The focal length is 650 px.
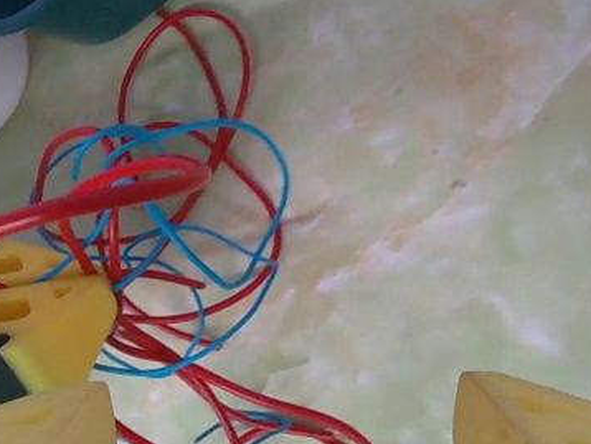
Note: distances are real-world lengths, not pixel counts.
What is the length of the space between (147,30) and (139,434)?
0.590 ft

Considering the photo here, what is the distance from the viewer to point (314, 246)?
257 mm

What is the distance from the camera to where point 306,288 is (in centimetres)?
25.8

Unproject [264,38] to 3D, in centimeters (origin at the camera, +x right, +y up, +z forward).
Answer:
(-1.3, 7.8, 26.9)

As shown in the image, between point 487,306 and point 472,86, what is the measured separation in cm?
7.7

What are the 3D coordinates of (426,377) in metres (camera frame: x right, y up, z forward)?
(0.046, -0.054, 0.236)

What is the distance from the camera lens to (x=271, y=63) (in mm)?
267

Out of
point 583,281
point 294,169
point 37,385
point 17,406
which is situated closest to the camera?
point 17,406

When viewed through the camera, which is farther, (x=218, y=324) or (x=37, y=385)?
(x=218, y=324)

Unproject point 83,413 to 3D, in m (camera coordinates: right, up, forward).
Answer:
(-0.027, -0.024, 0.084)

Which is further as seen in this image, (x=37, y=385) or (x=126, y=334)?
(x=126, y=334)

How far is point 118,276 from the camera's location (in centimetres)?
19.7

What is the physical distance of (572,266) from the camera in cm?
21.5

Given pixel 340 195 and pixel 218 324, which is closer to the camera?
pixel 340 195

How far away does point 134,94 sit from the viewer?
30.1cm

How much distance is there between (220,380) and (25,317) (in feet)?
0.37

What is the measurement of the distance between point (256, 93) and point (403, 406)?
5.36 inches

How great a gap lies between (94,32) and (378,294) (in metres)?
0.17

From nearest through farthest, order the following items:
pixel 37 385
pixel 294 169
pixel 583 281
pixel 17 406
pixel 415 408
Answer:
pixel 17 406 < pixel 37 385 < pixel 583 281 < pixel 415 408 < pixel 294 169

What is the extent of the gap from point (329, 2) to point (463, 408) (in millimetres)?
199

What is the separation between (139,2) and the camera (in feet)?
0.90

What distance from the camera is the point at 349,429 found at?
0.25 meters

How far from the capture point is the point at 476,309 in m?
0.23
